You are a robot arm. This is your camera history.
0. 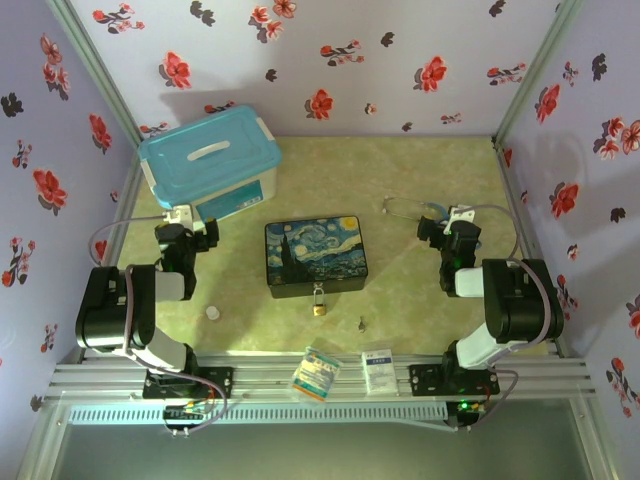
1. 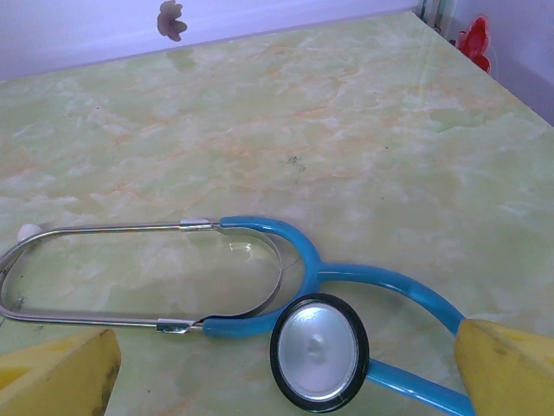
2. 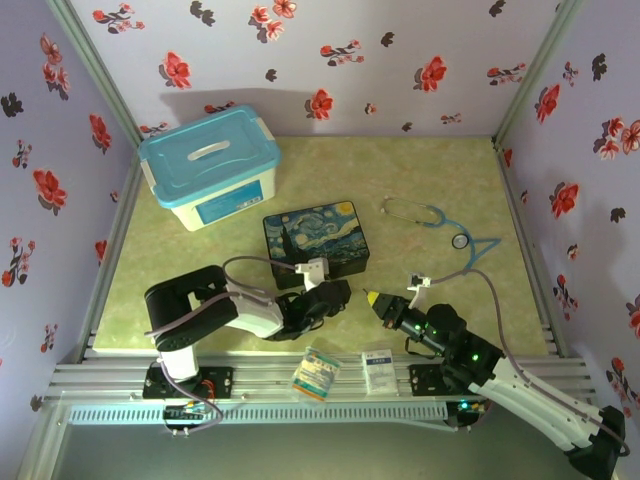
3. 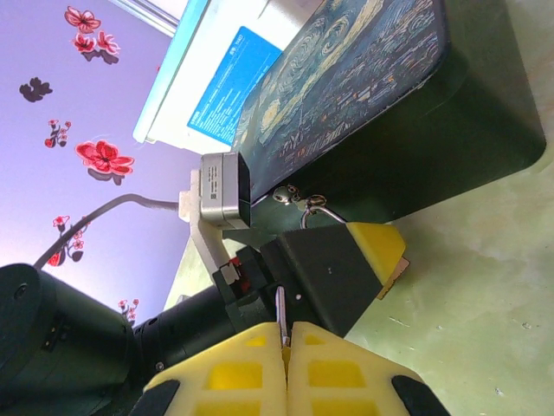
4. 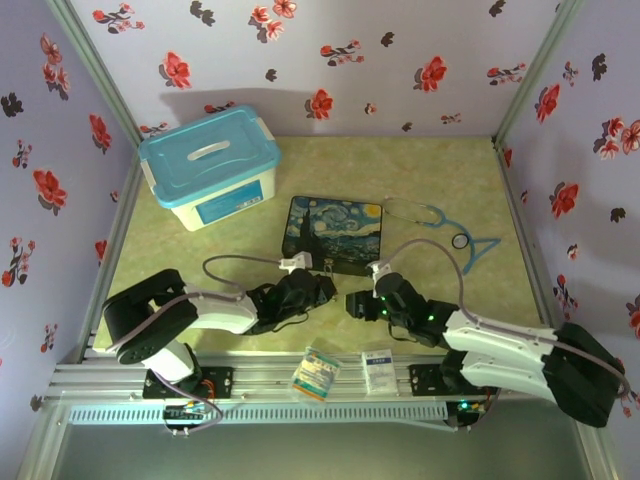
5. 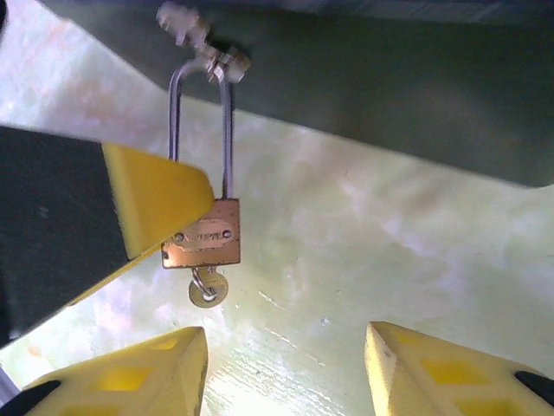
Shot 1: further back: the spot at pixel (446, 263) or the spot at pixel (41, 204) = spot at pixel (41, 204)
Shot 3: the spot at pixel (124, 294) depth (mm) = 732
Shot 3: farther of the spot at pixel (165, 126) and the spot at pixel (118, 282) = spot at pixel (118, 282)
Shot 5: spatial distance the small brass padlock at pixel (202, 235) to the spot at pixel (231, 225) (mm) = 11
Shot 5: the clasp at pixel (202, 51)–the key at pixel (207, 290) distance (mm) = 92
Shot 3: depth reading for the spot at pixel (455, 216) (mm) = 198
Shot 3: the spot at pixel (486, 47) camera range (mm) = 157
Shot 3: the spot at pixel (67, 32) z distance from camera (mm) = 745
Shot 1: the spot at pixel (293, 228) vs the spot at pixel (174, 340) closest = spot at pixel (174, 340)
